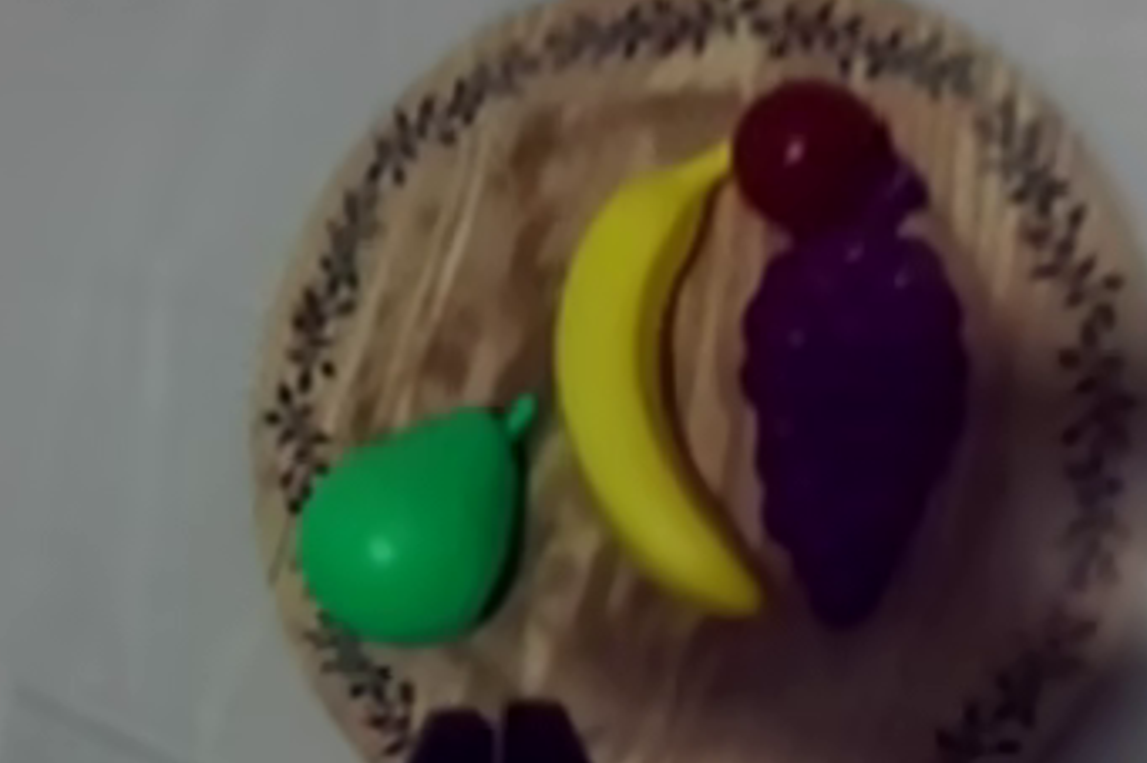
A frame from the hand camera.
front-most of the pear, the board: the pear
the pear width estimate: 7 cm
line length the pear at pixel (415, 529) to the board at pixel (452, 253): 11 cm
